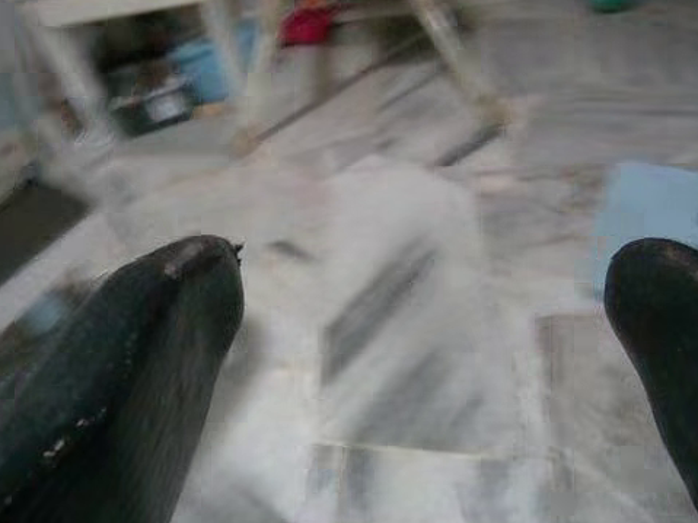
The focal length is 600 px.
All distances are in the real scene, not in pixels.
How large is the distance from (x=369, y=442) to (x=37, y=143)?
0.604 metres

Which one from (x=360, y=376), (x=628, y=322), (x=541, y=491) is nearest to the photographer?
(x=628, y=322)

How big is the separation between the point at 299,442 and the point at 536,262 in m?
0.508

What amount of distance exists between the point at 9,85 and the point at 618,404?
888 mm

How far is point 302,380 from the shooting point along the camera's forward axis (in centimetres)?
98.2

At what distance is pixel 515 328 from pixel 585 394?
0.152m

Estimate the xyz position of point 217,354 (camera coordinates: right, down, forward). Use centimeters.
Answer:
(-2.1, 1.5, 10.0)

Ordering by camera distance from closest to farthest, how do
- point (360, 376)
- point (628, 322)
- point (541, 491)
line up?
1. point (628, 322)
2. point (541, 491)
3. point (360, 376)

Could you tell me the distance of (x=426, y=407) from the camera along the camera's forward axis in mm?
907

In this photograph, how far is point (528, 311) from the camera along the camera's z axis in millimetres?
985

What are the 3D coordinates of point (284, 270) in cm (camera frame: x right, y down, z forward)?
(-12.1, 1.7, 115.8)

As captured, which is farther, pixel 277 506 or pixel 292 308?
pixel 292 308

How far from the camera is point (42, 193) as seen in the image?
80.0 cm

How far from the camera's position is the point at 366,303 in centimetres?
106.2

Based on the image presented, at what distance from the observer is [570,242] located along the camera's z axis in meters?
1.066

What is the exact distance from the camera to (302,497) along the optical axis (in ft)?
2.809

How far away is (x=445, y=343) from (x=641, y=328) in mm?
898

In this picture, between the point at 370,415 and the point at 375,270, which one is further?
the point at 375,270

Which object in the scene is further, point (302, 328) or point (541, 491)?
point (302, 328)

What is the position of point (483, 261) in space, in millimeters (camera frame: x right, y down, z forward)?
(245, 0, 1076)

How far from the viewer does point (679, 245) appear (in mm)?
86

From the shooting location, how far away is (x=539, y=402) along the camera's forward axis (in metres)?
0.876

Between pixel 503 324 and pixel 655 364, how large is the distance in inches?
36.11
